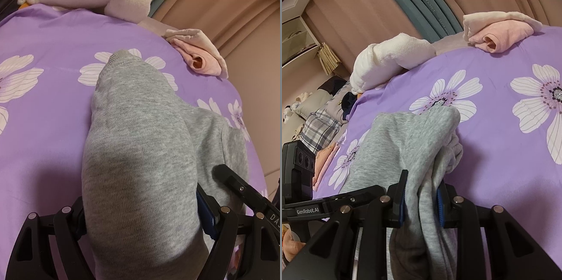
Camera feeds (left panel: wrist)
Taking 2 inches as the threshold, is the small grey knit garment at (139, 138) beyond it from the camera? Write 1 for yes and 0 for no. 1
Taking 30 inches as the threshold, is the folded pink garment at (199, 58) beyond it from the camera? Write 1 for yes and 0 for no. 0
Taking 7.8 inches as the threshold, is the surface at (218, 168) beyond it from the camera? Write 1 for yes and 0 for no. 0
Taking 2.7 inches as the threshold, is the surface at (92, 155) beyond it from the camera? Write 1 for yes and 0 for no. 1
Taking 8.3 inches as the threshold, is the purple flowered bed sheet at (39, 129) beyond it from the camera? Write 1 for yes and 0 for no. 0
